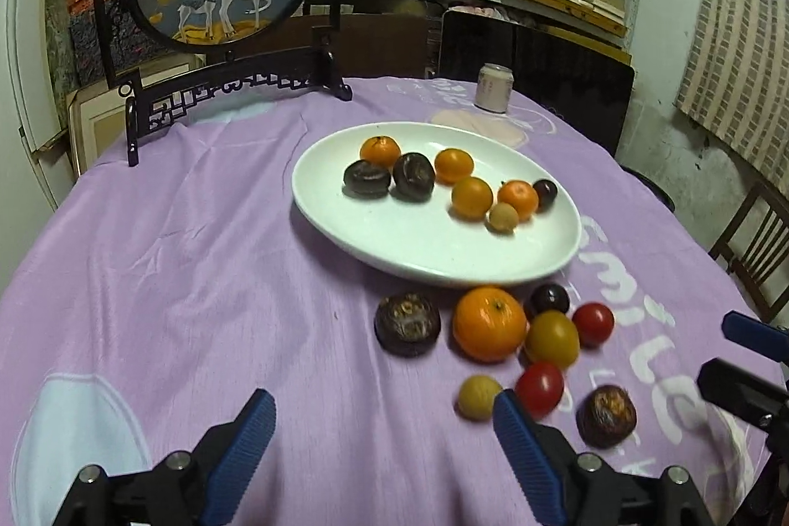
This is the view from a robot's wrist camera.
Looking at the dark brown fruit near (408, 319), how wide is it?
4 cm or so.
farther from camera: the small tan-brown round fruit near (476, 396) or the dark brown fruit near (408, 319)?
It would be the dark brown fruit.
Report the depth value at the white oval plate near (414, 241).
Close to 26 cm.
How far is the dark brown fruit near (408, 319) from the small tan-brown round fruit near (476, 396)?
I'd say 6 cm.
